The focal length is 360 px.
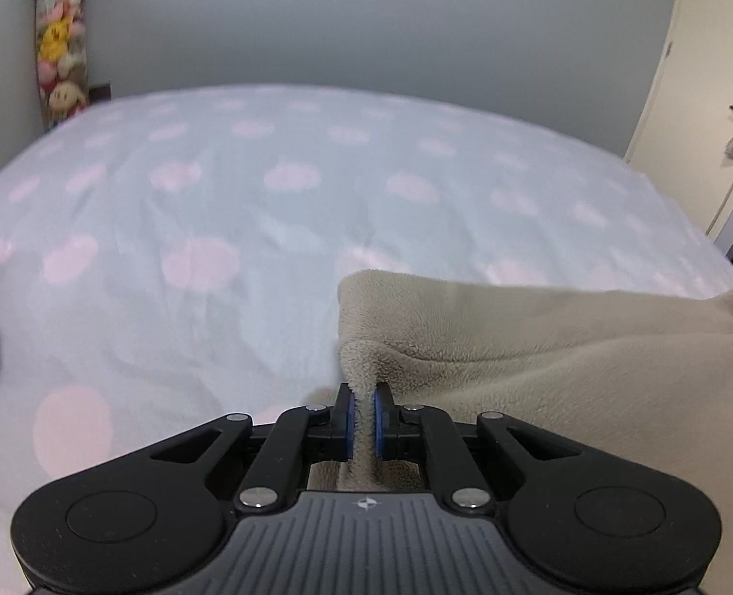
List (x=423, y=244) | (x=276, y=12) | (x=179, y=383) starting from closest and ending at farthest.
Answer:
(x=179, y=383)
(x=423, y=244)
(x=276, y=12)

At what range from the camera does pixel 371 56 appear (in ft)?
4.318

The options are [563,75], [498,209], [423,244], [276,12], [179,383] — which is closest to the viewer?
[179,383]

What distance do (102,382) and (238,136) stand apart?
1.456 feet

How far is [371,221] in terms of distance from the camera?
374 millimetres

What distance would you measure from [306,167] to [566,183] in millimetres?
491

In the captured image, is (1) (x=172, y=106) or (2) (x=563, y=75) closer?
(1) (x=172, y=106)

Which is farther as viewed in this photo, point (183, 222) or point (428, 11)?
point (428, 11)

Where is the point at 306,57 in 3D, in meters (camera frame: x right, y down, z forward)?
(-0.256, -1.042, 1.296)

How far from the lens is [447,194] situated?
448 mm

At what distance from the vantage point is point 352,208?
38.6 centimetres

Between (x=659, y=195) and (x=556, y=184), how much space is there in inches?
21.82

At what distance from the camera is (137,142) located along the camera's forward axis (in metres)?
0.476

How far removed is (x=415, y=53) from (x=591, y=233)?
1.306 meters

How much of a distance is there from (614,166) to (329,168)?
903 mm

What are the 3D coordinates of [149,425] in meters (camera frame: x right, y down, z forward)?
(-0.135, 0.079, 0.185)

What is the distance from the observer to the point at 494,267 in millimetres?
351

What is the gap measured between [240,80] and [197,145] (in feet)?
3.871

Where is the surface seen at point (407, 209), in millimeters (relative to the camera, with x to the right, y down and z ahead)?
(47, -100, 402)

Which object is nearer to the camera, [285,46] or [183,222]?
[183,222]

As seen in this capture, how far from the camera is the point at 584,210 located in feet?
1.695

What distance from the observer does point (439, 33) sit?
1.242 metres

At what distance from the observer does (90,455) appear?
0.522 feet
